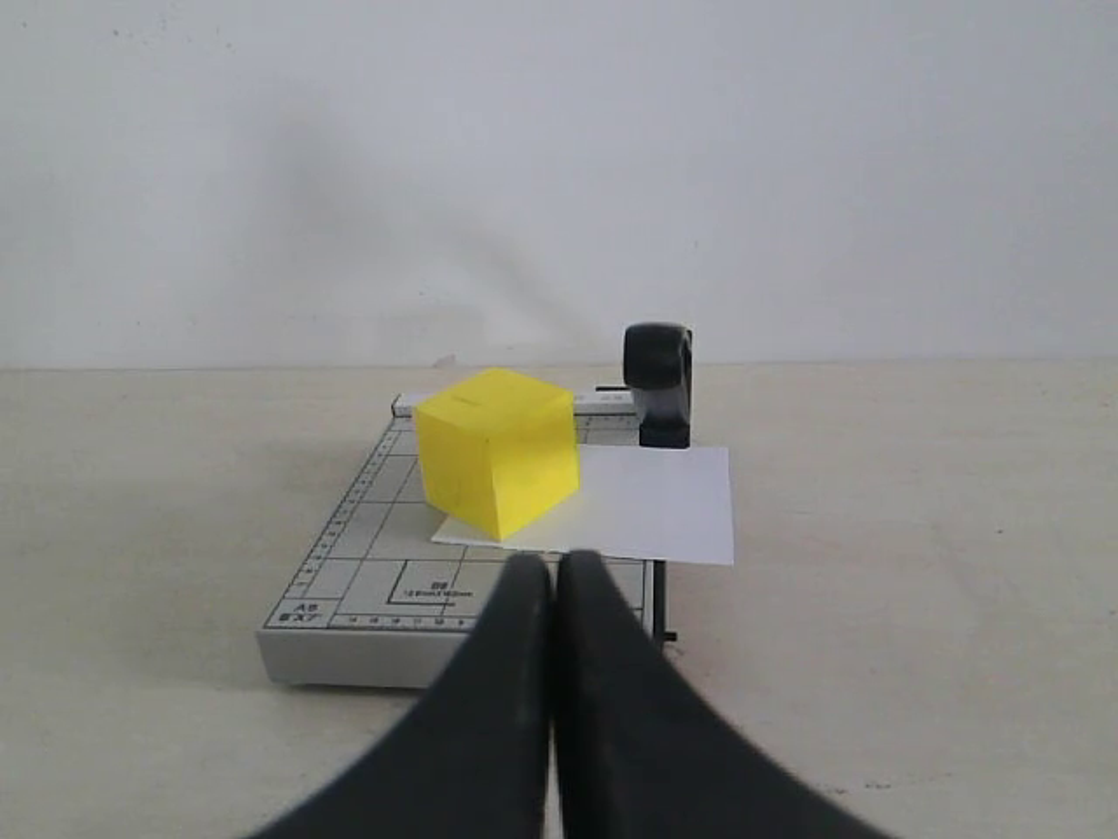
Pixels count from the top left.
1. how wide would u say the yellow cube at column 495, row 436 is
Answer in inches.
3.2 in
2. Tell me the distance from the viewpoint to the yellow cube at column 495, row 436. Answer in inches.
16.1 in
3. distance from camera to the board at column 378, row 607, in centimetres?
39.4 cm
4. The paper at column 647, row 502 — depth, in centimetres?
45.0 cm
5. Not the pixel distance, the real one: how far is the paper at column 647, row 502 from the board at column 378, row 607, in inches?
5.8 in
